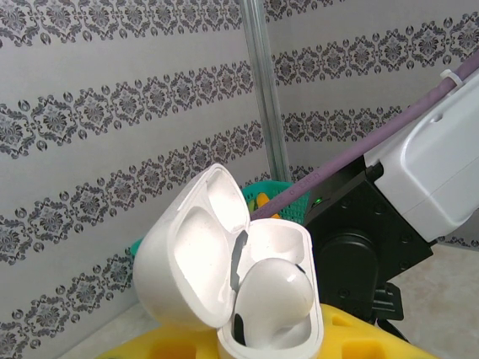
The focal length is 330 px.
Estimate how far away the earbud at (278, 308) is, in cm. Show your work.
Actual size ≈ 1.4 cm
Edges: (238, 290), (302, 319)
Size in pixels = sqrt((302 - 238)^2 + (319 - 290)^2) = 70 px
Distance = focal length * actual size / size in pixels = 330 * 1.4 / 70 = 6.6 cm
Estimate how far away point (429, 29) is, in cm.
54.7
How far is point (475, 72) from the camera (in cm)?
16.2
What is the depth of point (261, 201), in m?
0.708
